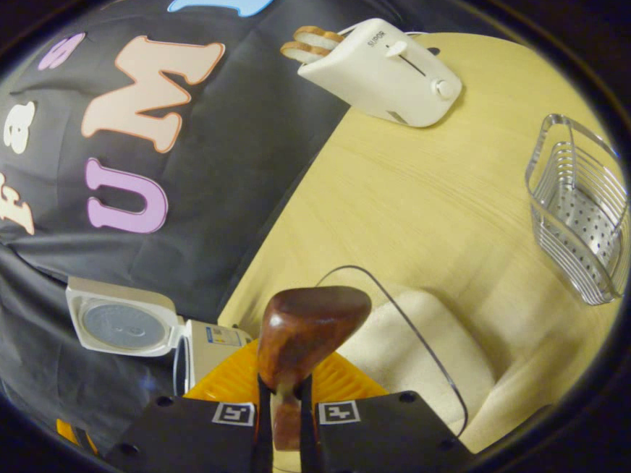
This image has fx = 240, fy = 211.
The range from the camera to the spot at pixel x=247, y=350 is 4 inches.
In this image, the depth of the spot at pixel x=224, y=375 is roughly 3 inches.
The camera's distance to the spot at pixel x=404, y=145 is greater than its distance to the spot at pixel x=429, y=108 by 4 inches.
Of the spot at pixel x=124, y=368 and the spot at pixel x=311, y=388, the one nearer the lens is the spot at pixel x=311, y=388.
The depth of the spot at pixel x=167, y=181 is 21 inches.
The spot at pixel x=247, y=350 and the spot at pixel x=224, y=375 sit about 1 inch from each other.
